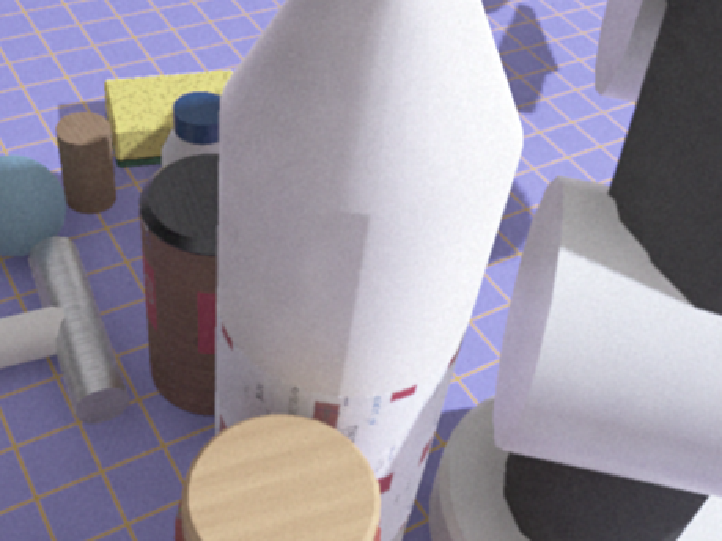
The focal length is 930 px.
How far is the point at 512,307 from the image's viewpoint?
38.7cm

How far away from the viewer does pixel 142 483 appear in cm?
43.5

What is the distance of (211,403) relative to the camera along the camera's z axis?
454mm

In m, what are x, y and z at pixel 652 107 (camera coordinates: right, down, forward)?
(0.092, -0.052, 0.296)

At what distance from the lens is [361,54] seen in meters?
0.23

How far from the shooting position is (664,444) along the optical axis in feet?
1.00

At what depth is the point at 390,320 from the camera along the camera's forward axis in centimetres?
26.9

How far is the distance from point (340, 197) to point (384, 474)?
0.13 m

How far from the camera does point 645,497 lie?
13.61 inches

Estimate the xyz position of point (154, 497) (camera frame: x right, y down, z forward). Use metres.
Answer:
(-0.097, 0.107, 0.431)

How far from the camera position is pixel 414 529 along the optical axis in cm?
43.6
